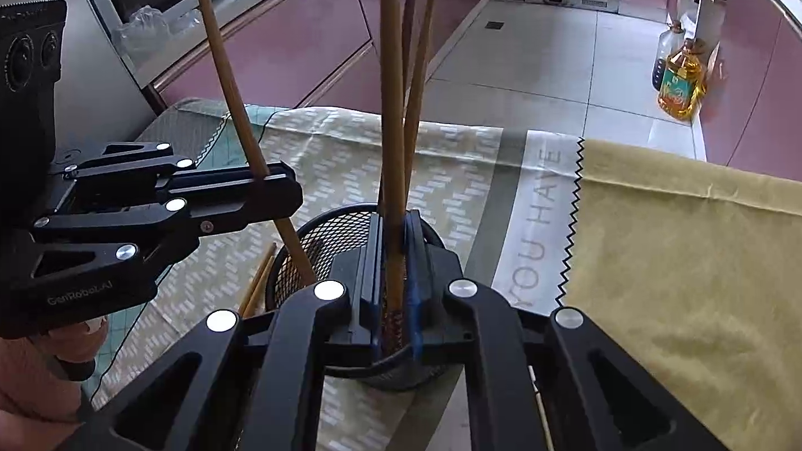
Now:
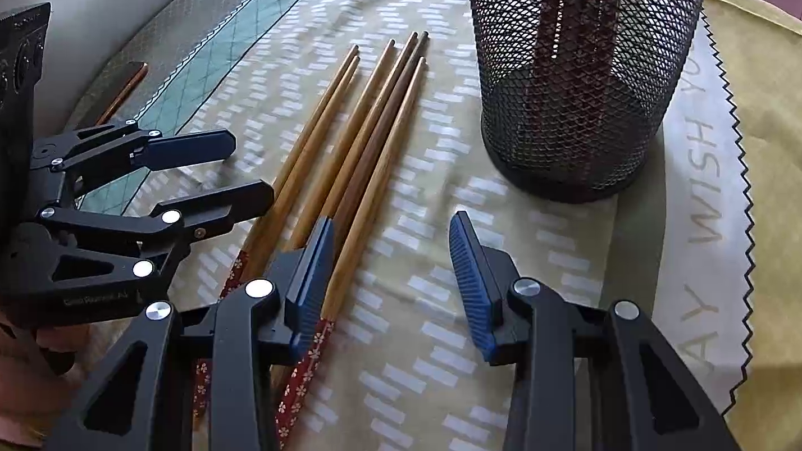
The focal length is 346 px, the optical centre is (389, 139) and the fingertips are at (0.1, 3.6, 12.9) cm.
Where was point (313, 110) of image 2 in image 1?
[245, 294]
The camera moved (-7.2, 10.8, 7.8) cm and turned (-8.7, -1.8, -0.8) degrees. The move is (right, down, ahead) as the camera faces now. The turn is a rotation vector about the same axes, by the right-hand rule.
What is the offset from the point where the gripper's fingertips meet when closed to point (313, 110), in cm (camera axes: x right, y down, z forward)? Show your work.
Match in image 1: (245, 294)
Lens distortion: too large to triangulate
Estimated depth ≈ 19.7 cm
Right of the camera ≈ -4.5 cm
Down from the camera ≈ -1.7 cm
Offset = (right, down, depth) - fingertips = (-4.5, -1.7, 19.7) - (0.1, 3.6, 12.9) = (-4.6, -5.3, 6.8) cm
Between the fingers? no
